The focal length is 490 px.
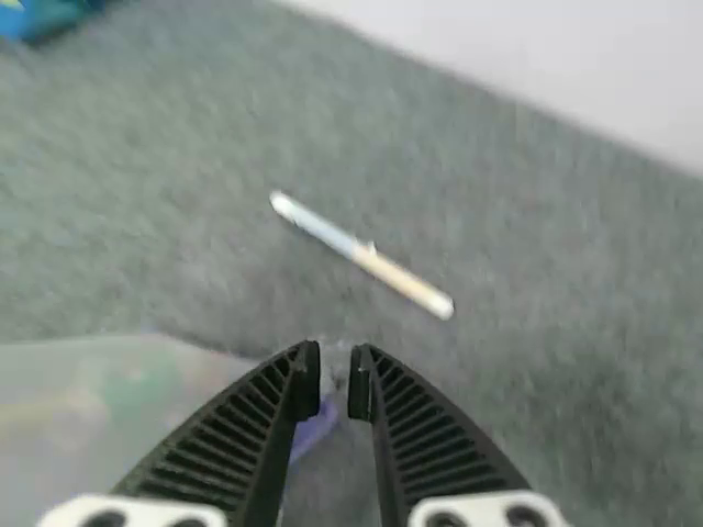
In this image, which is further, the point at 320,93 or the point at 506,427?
the point at 320,93

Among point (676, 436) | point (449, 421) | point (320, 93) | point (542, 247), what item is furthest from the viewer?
point (320, 93)

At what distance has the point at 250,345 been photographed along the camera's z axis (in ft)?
0.974

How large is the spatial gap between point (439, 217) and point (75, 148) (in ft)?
0.882

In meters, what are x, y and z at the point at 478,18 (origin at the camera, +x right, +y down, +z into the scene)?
(0.082, -0.174, 0.352)

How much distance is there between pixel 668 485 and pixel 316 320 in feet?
0.704

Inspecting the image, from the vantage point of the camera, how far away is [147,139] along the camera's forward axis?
0.367 metres

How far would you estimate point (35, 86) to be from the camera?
0.393 metres

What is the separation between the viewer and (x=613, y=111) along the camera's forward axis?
1.154 feet

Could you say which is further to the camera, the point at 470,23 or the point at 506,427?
the point at 470,23

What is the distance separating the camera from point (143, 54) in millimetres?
410

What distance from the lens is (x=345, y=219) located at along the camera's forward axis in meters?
0.337

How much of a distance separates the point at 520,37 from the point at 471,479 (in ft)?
1.117

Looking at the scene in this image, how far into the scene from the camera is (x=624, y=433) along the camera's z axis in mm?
279

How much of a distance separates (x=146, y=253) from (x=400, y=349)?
175mm

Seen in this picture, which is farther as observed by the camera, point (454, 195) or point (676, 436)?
point (454, 195)

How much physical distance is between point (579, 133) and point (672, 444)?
0.221 m

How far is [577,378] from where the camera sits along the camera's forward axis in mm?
292

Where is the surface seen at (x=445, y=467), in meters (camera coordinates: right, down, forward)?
(0.014, 0.035, 0.086)

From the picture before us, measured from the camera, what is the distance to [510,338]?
0.301m

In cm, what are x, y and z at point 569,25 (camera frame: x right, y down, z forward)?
(13.4, -15.4, 32.2)

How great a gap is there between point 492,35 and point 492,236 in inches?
5.81

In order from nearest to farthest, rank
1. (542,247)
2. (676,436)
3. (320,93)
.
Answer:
1. (676,436)
2. (542,247)
3. (320,93)
